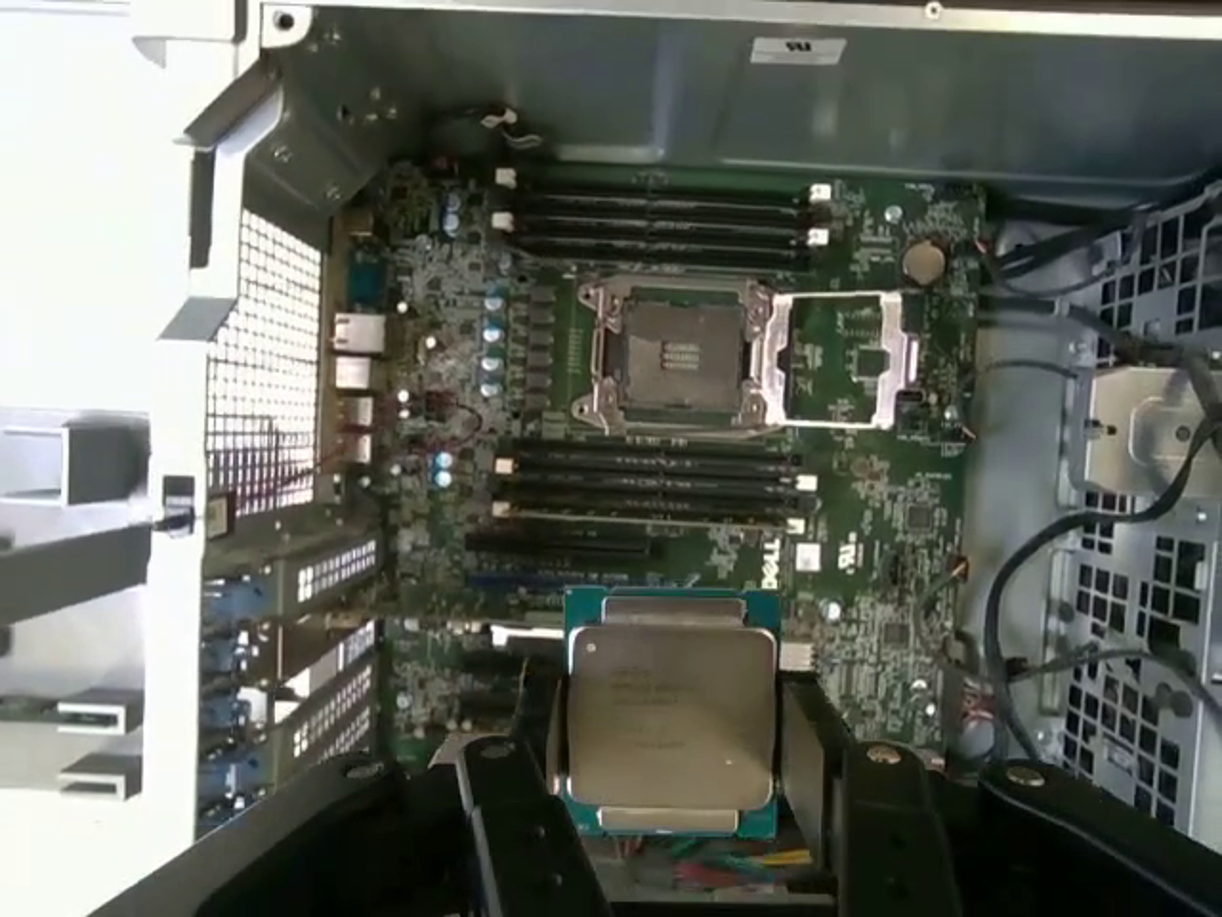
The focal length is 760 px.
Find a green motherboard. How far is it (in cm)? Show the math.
Location: (676, 377)
Opposite edges: (380, 466), (962, 459)
Apparent span = sqrt((962 - 380)^2 + (466 - 459)^2) = 582 px
True span ≈ 28.7 cm
Depth = focal length * true span / apparent span = 760 * 28.7 / 582 = 37.5 cm
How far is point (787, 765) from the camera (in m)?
0.15
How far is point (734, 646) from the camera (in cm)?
15.8
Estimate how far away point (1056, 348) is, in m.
0.38
